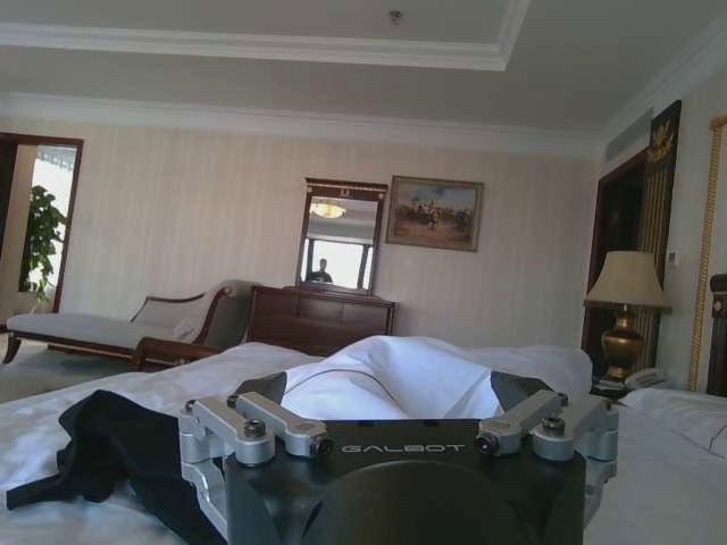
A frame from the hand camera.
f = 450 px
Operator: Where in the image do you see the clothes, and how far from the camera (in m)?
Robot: 108,447, 0.58 meters
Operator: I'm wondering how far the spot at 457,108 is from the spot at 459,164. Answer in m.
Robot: 0.48 meters
